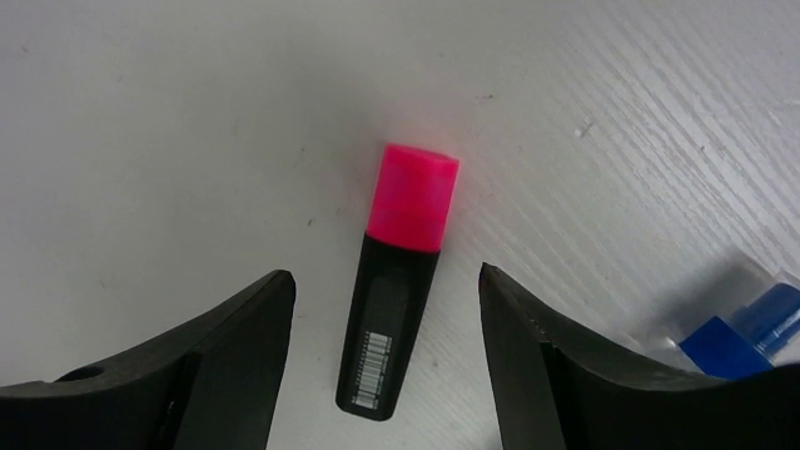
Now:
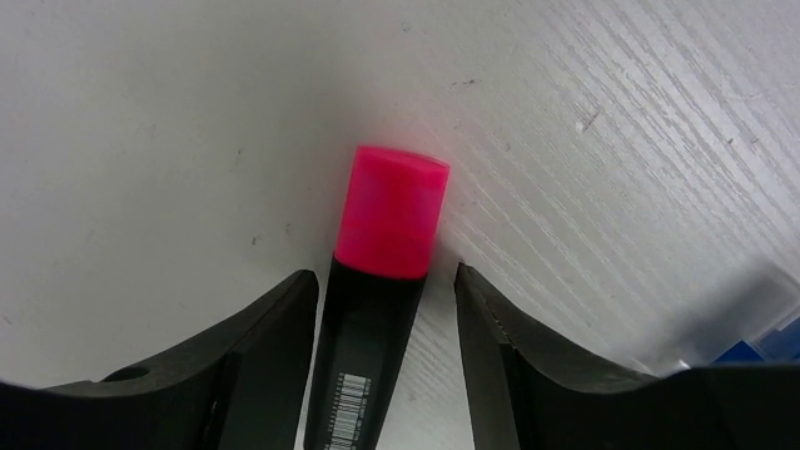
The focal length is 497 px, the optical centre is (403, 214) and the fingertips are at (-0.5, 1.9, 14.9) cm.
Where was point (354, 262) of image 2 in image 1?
[382, 236]
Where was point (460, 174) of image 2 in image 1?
[479, 171]
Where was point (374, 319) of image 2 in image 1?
[397, 284]
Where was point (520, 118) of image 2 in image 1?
[529, 126]
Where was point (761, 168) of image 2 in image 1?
[729, 171]
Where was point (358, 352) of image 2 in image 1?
[382, 313]
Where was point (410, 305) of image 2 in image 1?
[427, 272]
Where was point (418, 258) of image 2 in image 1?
[434, 234]
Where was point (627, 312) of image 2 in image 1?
[619, 292]
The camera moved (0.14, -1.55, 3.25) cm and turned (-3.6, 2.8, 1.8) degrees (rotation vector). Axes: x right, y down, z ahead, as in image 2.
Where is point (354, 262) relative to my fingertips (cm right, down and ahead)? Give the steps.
In image 1: (382, 236)
Lens distortion: small
Without the rotation = (382, 236) rotated by (3.6, -2.8, -1.8) degrees = (358, 206)
Parallax in y = 206 - 262 = -56 px
Pixels from centre = 206 - 214 = -8 px
Depth = (focal length × move down - pixels from centre × move ahead) / parallax = (497 × (-1.55) - (-8) × 3.25) / (-56) = (-770.35 - (-26)) / (-56) = -744.35 / (-56) = 13.3 cm
Right of the camera = (x - centre x) × depth / focal length = (354 - 403) × 13.3 / 497 = -1.3 cm
Down from the camera = (y - centre y) × depth / focal length = (262 - 214) × 13.3 / 497 = 1.3 cm
Offset = (right, down, depth) - fingertips = (-1.3, 1.3, 13.3) - (-0.5, 1.9, 14.9) = (-0.8, -0.6, -1.6) cm
Is that point where the fingertips would close? maybe
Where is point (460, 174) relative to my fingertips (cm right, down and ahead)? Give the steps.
In image 1: (479, 171)
Lens distortion: small
Without the rotation = (479, 171) rotated by (3.6, -2.8, -1.8) degrees = (453, 138)
Parallax in y = 138 - 174 = -36 px
Pixels from centre = 138 - 214 = -76 px
Depth = (focal length × move down - pixels from centre × move ahead) / parallax = (497 × (-1.55) - (-76) × 3.25) / (-36) = (-770.35 - (-247)) / (-36) = -523.35 / (-36) = 14.5 cm
Right of the camera = (x - centre x) × depth / focal length = (460 - 403) × 14.5 / 497 = 1.7 cm
Down from the camera = (y - centre y) × depth / focal length = (174 - 214) × 14.5 / 497 = -1.2 cm
Offset = (right, down, depth) - fingertips = (1.7, -1.2, 14.5) - (-0.5, 1.9, 14.9) = (2.2, -3.1, -0.4) cm
Is that point where the fingertips would close? no
